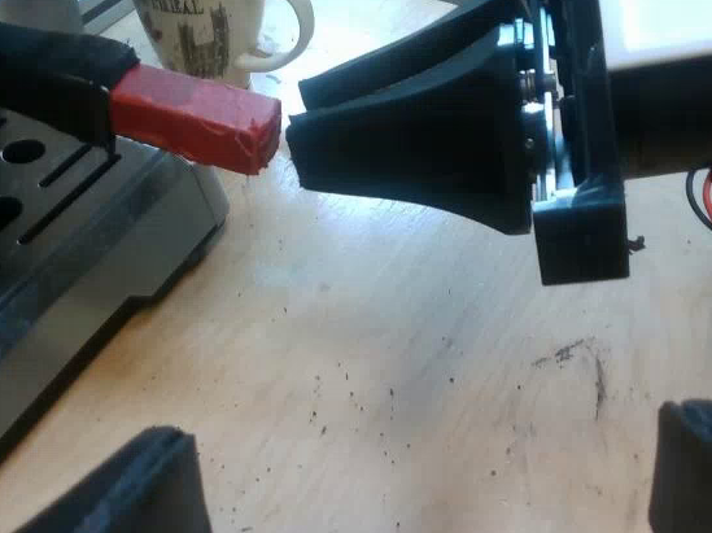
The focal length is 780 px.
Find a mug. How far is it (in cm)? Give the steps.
Position in the image: (201, 11)
Opposite edges: (144, 26), (313, 26)
Apparent size = 313 - 144 = 169 px
Real size ≈ 9.3 cm
Depth = focal length * real size / apparent size = 780 * 9.3 / 169 = 42.9 cm
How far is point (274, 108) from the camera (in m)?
0.231
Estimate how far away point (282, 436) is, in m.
0.326
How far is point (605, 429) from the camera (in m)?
0.339
